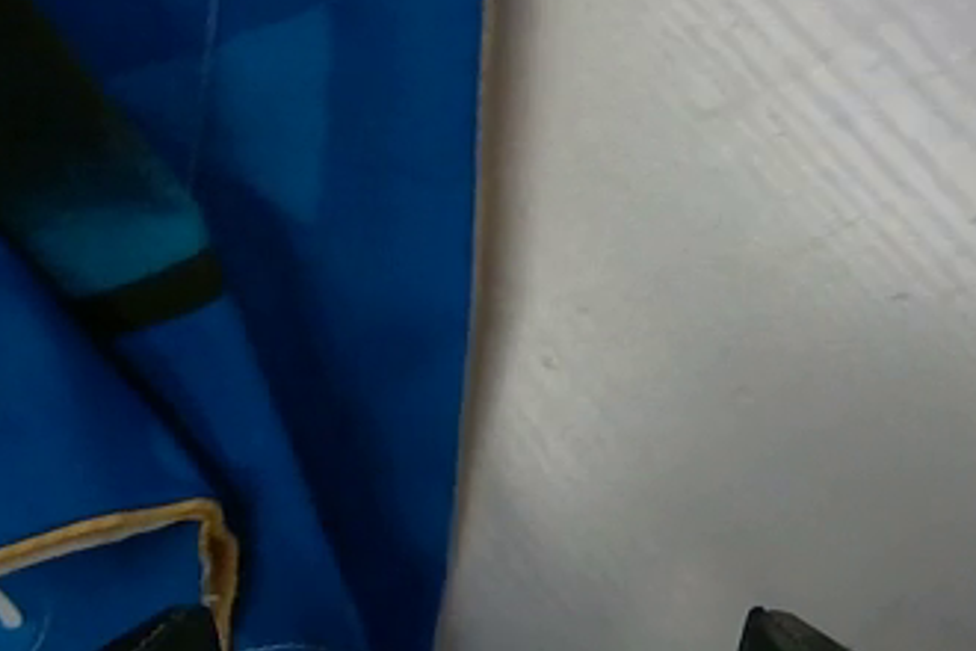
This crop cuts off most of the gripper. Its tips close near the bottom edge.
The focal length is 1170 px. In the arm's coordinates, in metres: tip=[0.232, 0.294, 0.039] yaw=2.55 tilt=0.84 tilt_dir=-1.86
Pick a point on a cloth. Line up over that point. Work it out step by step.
Cloth: at (4, 155)
Going straight down, the gripper lands at: (545, 589)
Offset right in the picture ~ -0.051 m
Offset up in the picture ~ 0.060 m
Picture right, in the arm's axes = (cos(yaw), sin(yaw)) = (cos(2.55), sin(2.55)) = (-0.830, 0.558)
Picture up, in the arm's axes = (-sin(yaw), cos(yaw)) = (-0.558, -0.830)
Move = offset right * picture right + offset up * picture up = -0.051 * (-0.830, 0.558) + 0.060 * (-0.558, -0.830) = (0.009, -0.078) m
Goal = tip + move = (0.232, 0.294) + (0.009, -0.078) = (0.241, 0.216) m
Length of the move = sqrt(0.009**2 + (-0.078)**2) = 0.079 m
Lined up already (within 0.02 m)? 0.079 >= 0.02, so no
